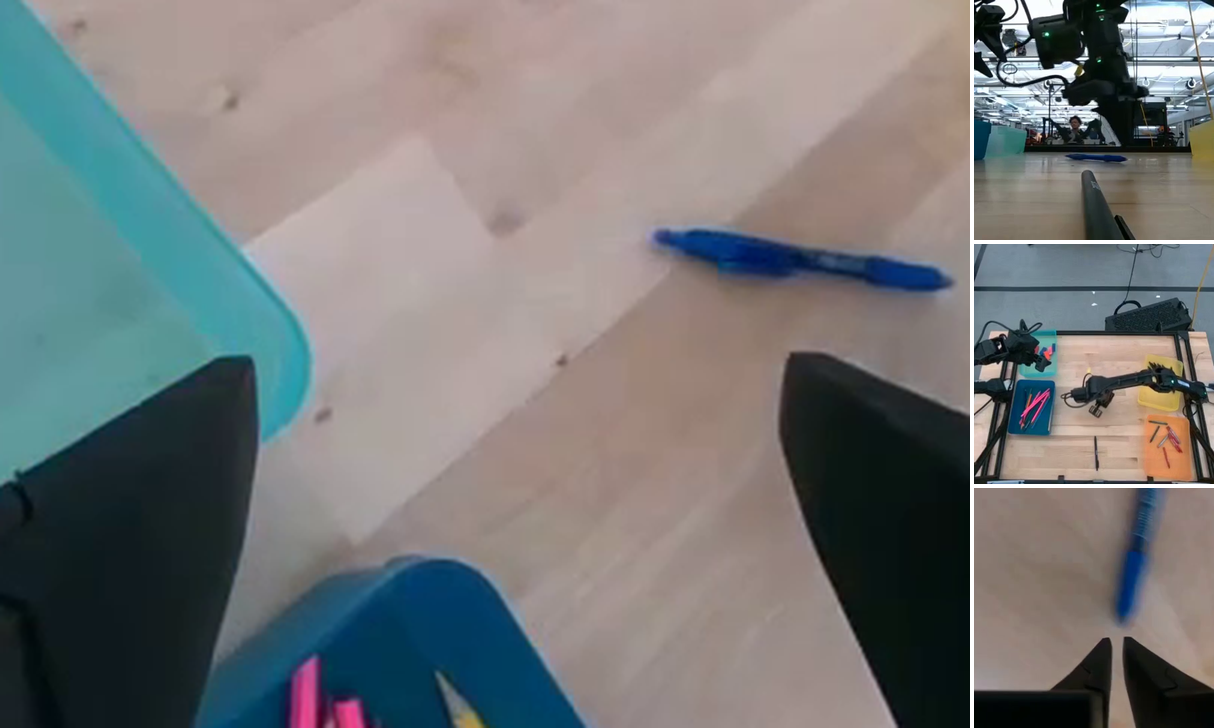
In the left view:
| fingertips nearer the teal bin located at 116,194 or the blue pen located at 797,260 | The teal bin |
